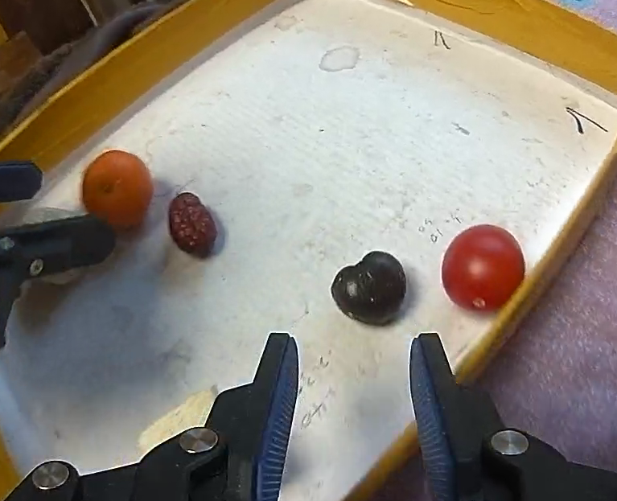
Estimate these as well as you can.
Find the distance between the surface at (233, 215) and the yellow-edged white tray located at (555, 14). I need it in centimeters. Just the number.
18
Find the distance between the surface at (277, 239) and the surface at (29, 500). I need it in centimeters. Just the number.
15
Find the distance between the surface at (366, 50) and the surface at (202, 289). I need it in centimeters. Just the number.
16
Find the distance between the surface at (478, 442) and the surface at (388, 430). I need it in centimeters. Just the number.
8
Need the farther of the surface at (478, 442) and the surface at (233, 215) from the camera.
surface at (233, 215)
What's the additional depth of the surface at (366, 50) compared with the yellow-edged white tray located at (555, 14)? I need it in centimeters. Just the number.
6
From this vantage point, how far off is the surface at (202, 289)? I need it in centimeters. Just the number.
20
